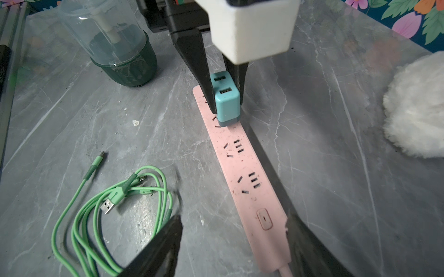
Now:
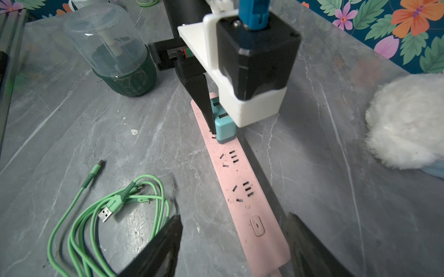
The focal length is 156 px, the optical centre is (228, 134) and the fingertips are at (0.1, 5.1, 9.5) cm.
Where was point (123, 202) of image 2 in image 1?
[124, 194]
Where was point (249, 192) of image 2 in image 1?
[255, 183]
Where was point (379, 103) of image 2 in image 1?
[401, 85]
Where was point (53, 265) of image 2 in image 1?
[57, 257]
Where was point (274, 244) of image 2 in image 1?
[282, 238]
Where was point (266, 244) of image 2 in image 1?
[274, 238]
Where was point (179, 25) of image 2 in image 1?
out of view
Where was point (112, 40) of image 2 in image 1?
[109, 26]
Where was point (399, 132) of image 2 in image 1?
[423, 117]
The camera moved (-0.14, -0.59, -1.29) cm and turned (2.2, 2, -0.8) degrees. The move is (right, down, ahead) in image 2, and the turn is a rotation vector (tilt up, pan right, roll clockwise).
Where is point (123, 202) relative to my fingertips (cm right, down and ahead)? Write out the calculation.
Match in image 1: (124, 194)
Lens distortion: small, but non-square pixels can throw off triangulation
Depth by eye ~ 19.3 cm
Right of the camera ~ -13.2 cm
Down from the camera ~ 7.9 cm
From the fingertips = (right, down, depth) - fingertips = (-13.2, 7.9, 19.3) - (0.1, 5.1, 9.5) = (-13.3, 2.8, 9.8) cm
Between the fingers? no
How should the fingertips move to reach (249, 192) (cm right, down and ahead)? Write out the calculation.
Match in image 1: (255, 183)
Lens distortion: small
Corrected for the turn = (255, 183) rotated by (-2.2, -2, 0.8) degrees = (249, 190)
Disparity in y = 190 - 192 = -2 px, too small to triangulate
Depth by eye ~ 18.0 cm
Right of the camera ~ 2.3 cm
Down from the camera ~ 6.2 cm
From the fingertips = (right, down, depth) - fingertips = (2.3, 6.2, 18.0) - (0.1, 5.1, 9.5) = (2.2, 1.1, 8.5) cm
Between the fingers? no
